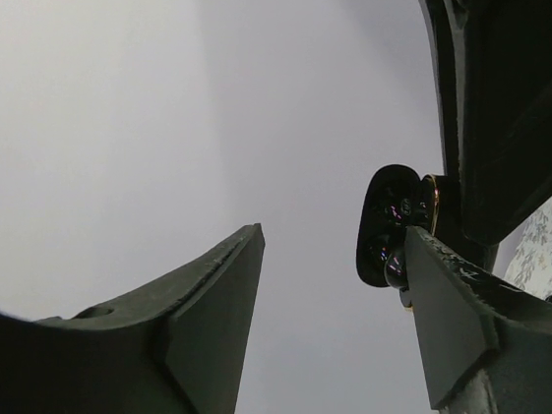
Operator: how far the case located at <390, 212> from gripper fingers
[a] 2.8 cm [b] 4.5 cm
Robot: a
